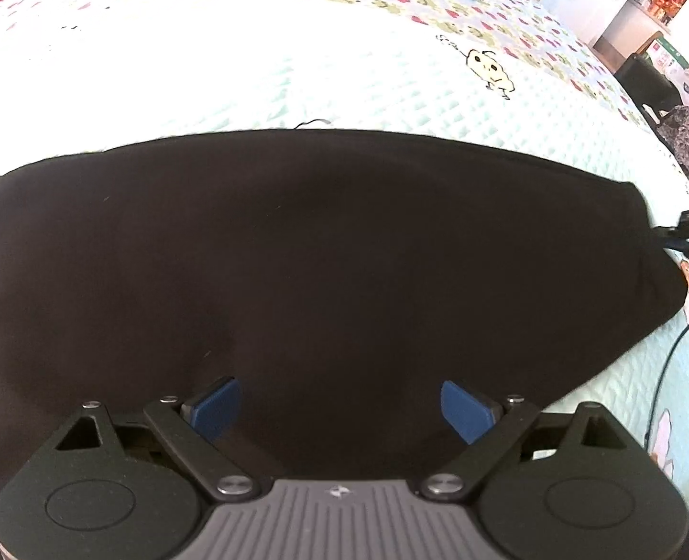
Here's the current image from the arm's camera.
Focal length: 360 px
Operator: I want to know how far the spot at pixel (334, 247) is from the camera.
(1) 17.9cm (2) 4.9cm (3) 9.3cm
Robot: 1
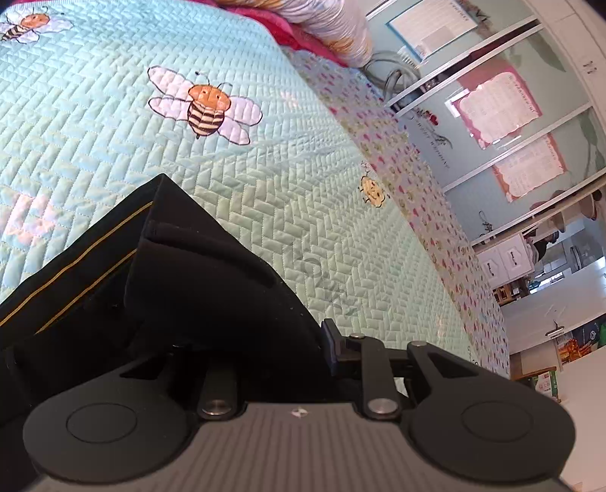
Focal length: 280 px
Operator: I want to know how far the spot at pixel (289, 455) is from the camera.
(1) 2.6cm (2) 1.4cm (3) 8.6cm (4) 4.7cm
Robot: 4
